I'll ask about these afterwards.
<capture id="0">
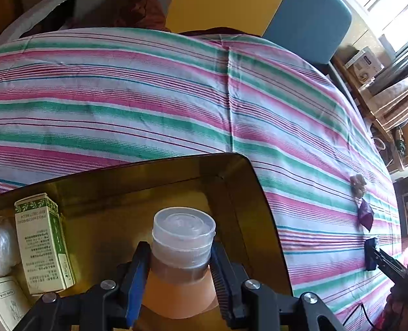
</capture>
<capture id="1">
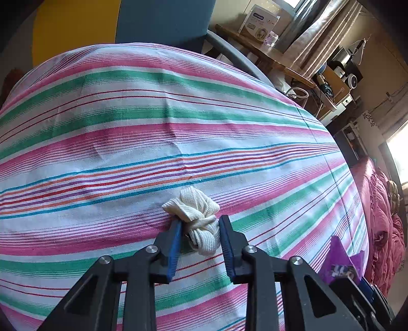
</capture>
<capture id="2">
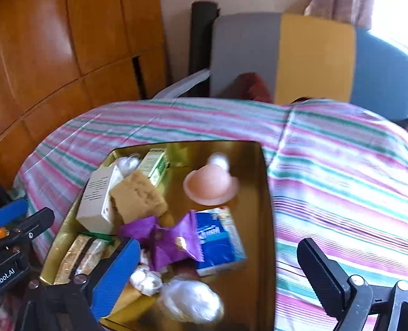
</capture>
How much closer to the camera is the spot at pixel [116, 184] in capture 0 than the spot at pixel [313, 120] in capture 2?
0.258 meters
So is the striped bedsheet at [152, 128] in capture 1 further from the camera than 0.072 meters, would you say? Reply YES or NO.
YES
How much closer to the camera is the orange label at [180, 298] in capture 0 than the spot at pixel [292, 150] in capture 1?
0.127 meters
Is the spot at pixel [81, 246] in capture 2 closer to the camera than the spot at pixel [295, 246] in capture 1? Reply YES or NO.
NO
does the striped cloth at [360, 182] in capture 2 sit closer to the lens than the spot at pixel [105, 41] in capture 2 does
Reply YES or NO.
YES
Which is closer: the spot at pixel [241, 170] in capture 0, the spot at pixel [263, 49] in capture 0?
the spot at pixel [241, 170] in capture 0
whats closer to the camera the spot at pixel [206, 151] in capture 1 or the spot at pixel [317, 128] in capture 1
the spot at pixel [206, 151] in capture 1
